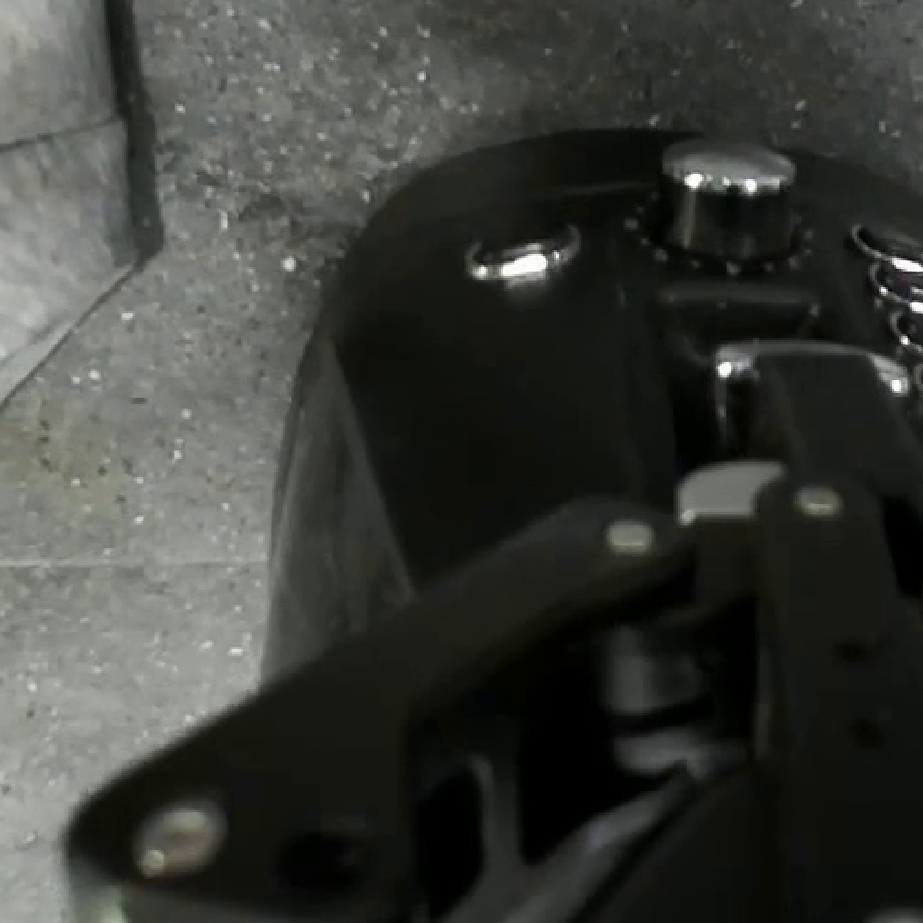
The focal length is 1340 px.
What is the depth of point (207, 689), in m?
0.380
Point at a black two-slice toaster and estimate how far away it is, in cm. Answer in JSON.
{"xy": [483, 386], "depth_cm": 21.2}
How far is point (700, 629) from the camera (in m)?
0.121
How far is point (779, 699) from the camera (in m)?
0.093
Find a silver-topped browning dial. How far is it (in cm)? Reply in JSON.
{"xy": [730, 192], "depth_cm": 22.9}
